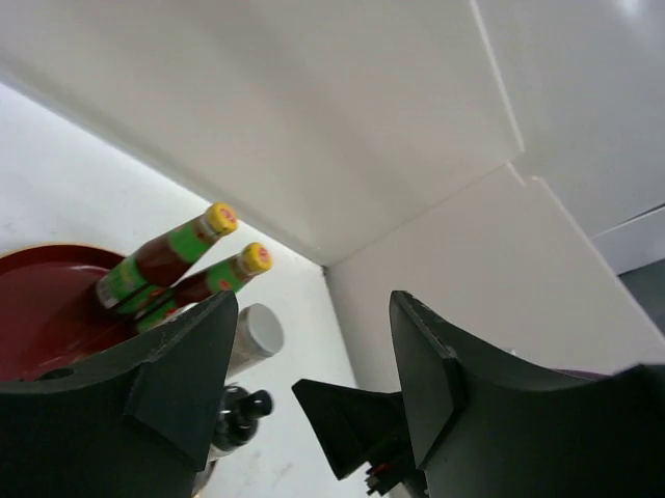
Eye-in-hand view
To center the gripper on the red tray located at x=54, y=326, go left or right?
left
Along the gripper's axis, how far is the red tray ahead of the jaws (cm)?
11.6 centimetres
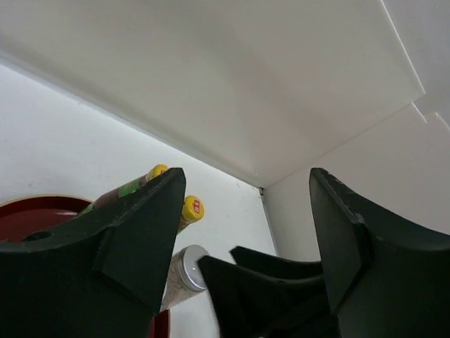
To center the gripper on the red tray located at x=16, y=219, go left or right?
left
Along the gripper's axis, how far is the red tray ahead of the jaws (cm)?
10.4 centimetres
